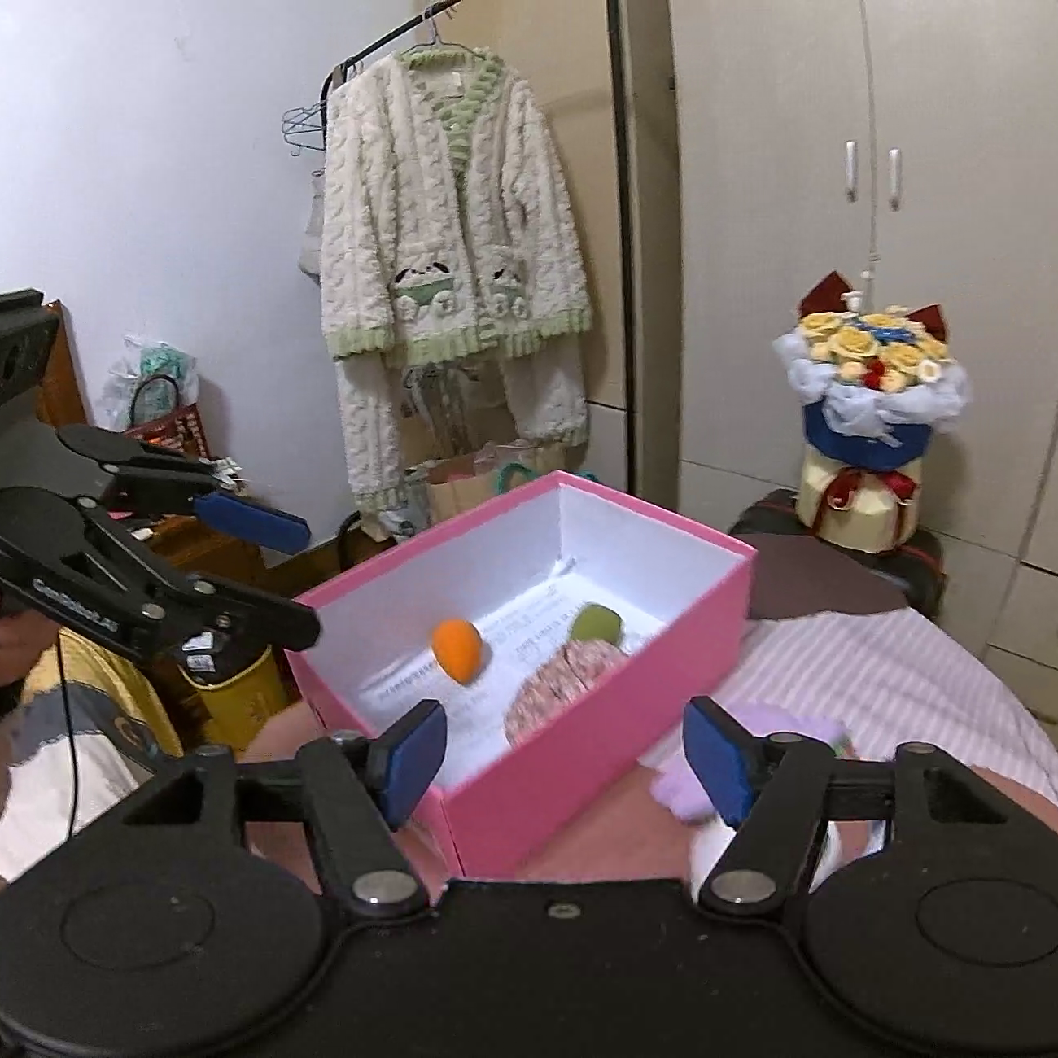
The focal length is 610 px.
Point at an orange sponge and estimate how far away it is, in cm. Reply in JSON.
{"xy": [456, 644], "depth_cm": 47.8}
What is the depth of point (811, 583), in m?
0.586
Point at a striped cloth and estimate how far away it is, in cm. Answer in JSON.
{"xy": [890, 677], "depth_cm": 46.3}
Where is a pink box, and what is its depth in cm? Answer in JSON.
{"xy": [565, 541], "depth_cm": 58.4}
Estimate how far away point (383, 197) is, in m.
0.897
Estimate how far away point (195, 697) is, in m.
1.253
